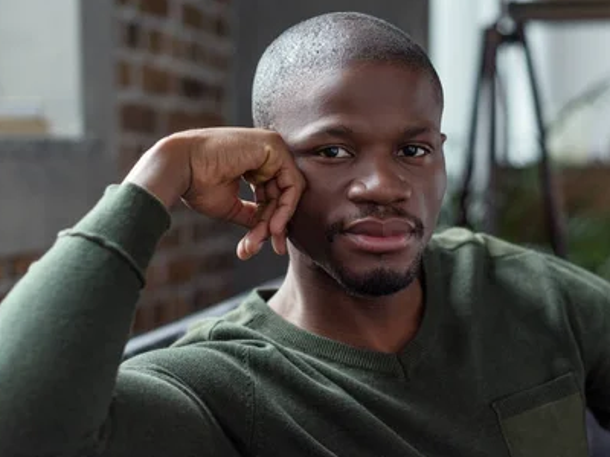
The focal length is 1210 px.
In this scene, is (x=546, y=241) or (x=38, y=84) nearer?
(x=38, y=84)

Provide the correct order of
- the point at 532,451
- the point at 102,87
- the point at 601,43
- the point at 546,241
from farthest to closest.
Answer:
the point at 601,43
the point at 546,241
the point at 102,87
the point at 532,451

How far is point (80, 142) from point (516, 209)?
139 cm

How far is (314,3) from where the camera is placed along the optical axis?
3459 mm

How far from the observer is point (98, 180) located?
2.49m

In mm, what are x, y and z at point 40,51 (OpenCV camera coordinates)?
(-519, -349, 2400)

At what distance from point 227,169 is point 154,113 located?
1.74 m

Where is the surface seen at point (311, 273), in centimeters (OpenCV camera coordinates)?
(1, 5, 128)

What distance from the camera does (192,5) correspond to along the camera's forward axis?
3176 millimetres

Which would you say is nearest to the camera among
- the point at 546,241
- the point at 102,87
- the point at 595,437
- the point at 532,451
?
the point at 532,451

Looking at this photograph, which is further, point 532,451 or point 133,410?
point 532,451

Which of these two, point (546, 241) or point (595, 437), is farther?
point (546, 241)

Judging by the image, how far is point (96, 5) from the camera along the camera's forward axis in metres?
2.47

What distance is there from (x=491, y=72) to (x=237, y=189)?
164 centimetres

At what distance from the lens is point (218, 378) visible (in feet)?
3.86

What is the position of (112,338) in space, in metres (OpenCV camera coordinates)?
(-0.16, 0.09, 1.02)

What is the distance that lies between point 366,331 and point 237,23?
2.36 meters

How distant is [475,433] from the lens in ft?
4.12

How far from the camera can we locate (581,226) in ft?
10.9

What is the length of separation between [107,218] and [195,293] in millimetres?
2165

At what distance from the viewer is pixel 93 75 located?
246cm

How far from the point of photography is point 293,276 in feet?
4.33

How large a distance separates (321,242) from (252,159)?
11 cm
